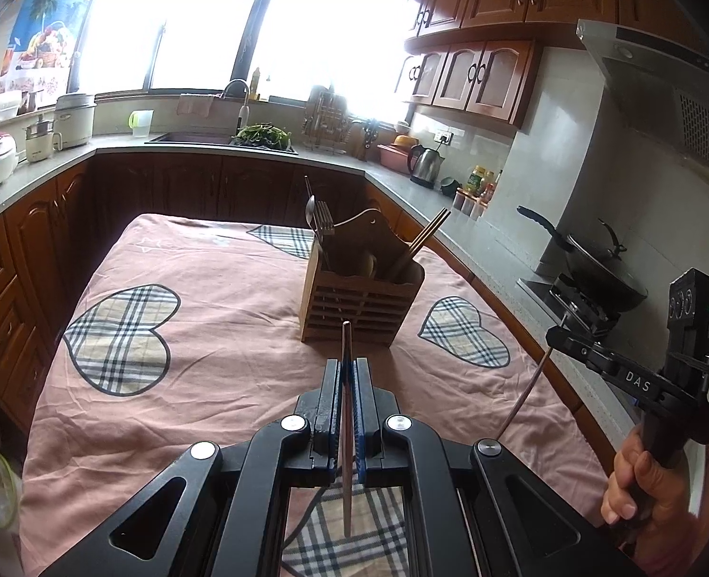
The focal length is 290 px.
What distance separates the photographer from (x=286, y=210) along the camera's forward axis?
4.763 ft

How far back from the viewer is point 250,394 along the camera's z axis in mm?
306

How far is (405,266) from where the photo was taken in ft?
1.38

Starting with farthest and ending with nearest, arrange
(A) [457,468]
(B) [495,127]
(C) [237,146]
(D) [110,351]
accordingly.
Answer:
(C) [237,146]
(B) [495,127]
(D) [110,351]
(A) [457,468]

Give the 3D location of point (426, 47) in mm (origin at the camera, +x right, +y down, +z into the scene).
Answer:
(457, -1461, 1291)

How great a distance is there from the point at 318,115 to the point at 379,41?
916 millimetres

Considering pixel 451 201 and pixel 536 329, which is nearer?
pixel 536 329

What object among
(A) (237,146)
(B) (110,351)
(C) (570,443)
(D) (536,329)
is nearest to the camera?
(B) (110,351)

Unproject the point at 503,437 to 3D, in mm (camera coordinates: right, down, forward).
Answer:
(214, 210, 340)

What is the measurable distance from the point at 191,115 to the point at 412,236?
5.096 feet

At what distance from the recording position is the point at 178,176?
3.782 ft

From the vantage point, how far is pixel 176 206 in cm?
123.7

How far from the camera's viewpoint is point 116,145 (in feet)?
3.17

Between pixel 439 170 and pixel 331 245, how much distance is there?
1.44m

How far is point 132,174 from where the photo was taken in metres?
1.04

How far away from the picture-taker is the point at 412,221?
1.05 m

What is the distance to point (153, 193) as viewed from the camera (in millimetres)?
1145

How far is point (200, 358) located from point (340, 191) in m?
1.30

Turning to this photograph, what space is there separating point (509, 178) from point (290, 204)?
1.05 m

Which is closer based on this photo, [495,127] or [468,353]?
[468,353]

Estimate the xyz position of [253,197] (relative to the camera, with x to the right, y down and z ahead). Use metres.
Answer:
(-0.502, -0.455, 1.361)

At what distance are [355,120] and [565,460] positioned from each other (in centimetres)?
190.7

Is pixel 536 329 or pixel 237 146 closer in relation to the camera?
pixel 536 329
